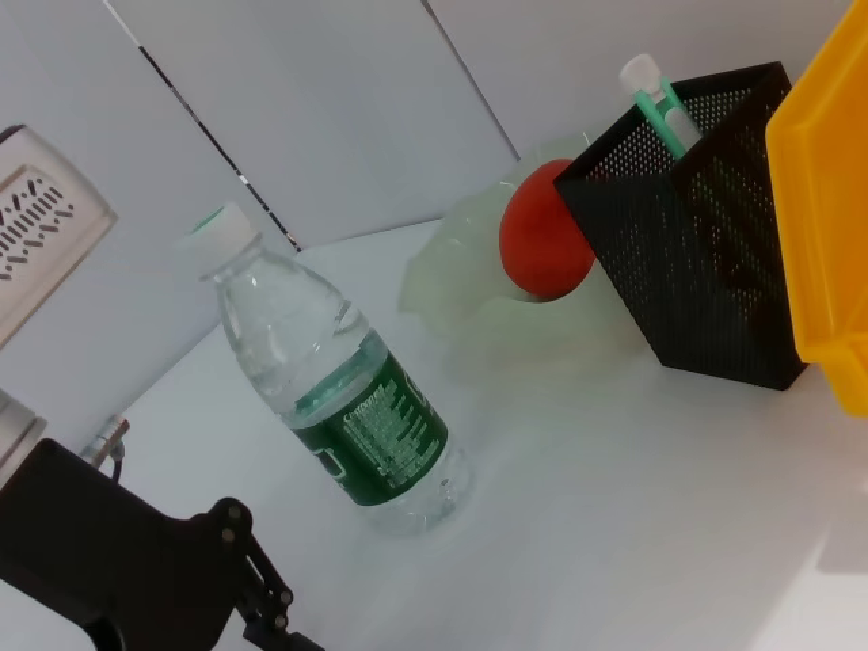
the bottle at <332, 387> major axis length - 0.177 m
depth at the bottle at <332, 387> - 0.362 m
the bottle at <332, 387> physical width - 0.060 m
